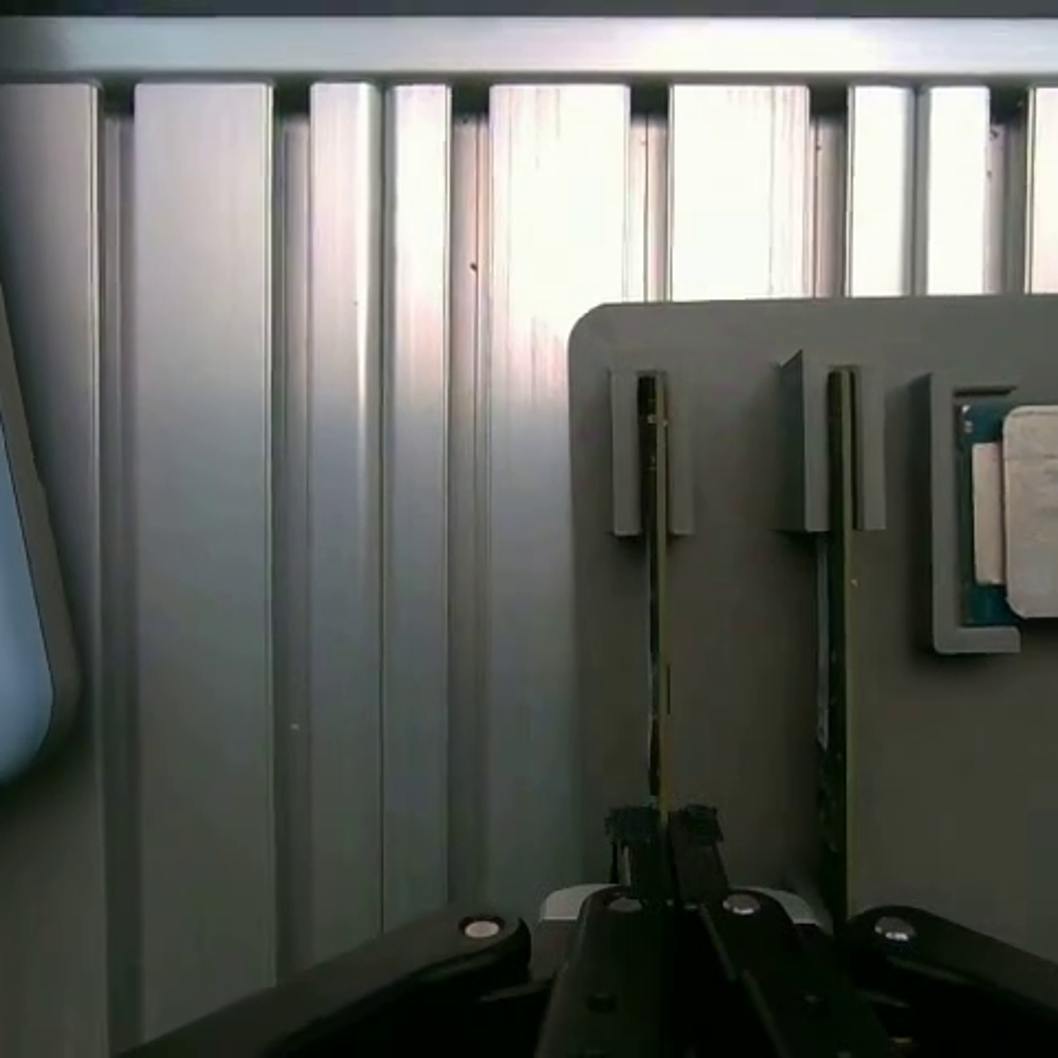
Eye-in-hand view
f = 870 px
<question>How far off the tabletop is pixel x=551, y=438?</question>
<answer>0 millimeters.</answer>
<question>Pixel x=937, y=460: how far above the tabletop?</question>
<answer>18 millimeters.</answer>
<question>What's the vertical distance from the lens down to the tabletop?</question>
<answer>194 millimeters.</answer>
